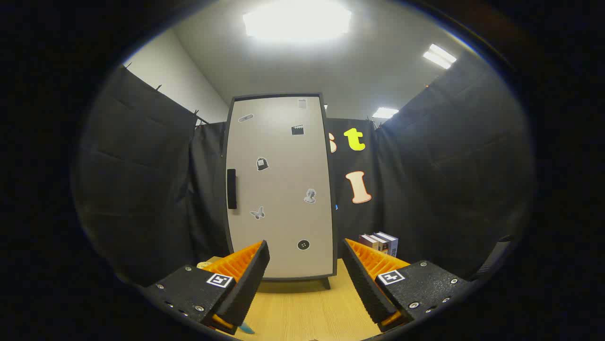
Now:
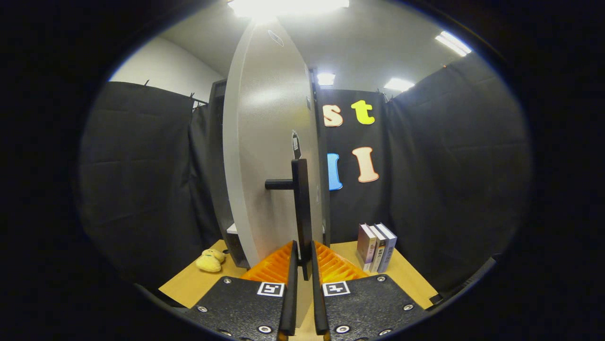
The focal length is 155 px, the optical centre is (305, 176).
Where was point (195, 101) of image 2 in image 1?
[198, 119]
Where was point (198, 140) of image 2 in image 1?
[198, 155]
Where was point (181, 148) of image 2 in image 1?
[182, 159]
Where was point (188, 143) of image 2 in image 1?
[189, 156]
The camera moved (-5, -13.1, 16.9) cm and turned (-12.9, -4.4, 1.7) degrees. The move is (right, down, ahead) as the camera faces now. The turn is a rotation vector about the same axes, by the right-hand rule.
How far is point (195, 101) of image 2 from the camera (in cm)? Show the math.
Same point in image 1: (198, 119)
Lens distortion: too large to triangulate
Depth by eye: about 107.4 cm
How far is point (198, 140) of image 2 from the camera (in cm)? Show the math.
Same point in image 1: (198, 155)
Lens distortion: too large to triangulate
Depth by eye: about 104.0 cm
